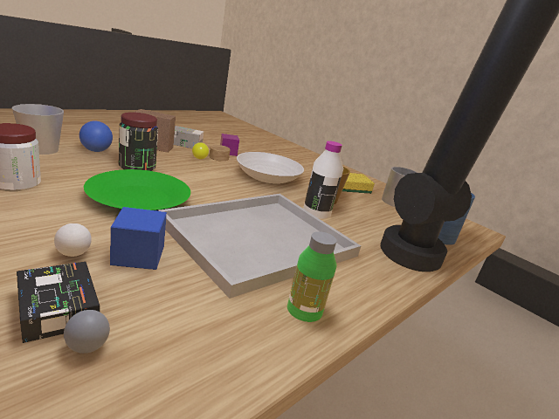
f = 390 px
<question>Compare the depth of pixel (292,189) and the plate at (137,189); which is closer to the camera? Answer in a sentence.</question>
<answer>In this photo, of pixel (292,189) and the plate at (137,189), the one closer to the camera is the plate at (137,189).</answer>
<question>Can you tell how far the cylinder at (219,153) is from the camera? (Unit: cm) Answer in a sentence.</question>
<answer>From where the picture was taken, the cylinder at (219,153) is about 95.2 centimeters away.</answer>
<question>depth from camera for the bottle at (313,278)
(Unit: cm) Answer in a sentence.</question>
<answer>The camera depth at the bottle at (313,278) is 45.1 centimeters.</answer>
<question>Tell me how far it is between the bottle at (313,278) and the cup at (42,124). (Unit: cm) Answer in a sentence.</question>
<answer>The bottle at (313,278) and the cup at (42,124) sit about 63.7 centimeters from each other.</answer>
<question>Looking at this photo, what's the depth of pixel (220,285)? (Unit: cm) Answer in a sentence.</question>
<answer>Seen from the camera, pixel (220,285) lies at a depth of 50.2 centimeters.</answer>
